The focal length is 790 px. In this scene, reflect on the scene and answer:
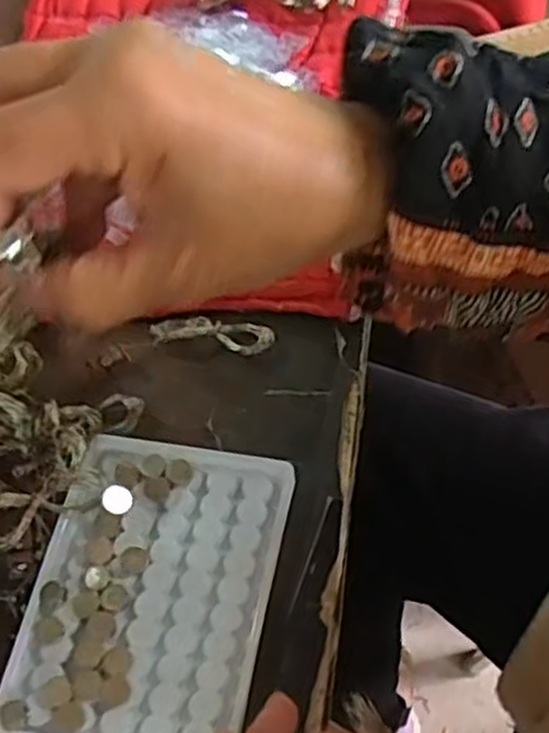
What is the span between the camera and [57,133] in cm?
22.2

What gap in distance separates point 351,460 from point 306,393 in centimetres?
4.2

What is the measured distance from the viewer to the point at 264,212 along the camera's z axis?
0.24 m

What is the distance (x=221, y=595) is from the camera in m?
0.32

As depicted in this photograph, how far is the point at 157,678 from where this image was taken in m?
0.31

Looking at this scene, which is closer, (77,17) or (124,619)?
(124,619)

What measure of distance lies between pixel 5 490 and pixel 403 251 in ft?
0.64

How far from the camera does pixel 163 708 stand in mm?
300

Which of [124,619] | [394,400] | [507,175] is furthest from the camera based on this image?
[394,400]

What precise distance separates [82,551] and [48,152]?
0.17 m

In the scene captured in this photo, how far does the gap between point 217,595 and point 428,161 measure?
18.7 cm

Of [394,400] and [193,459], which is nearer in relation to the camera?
[193,459]

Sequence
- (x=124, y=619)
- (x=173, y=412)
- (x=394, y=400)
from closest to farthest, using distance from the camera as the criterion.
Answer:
(x=124, y=619) < (x=173, y=412) < (x=394, y=400)

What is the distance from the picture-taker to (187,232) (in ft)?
0.79

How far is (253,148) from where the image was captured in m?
0.24

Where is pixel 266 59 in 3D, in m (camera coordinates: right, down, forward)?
(-0.002, -0.177, 0.491)

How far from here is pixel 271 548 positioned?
331 mm

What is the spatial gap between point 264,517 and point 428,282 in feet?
0.43

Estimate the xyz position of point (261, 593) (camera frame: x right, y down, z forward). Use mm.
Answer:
(-5, 95, 321)

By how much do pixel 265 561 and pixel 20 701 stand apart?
4.27 inches

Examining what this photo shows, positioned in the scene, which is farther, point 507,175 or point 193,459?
point 193,459

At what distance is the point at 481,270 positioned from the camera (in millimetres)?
263

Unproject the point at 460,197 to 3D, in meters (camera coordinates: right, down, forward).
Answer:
(0.058, -0.051, 0.246)
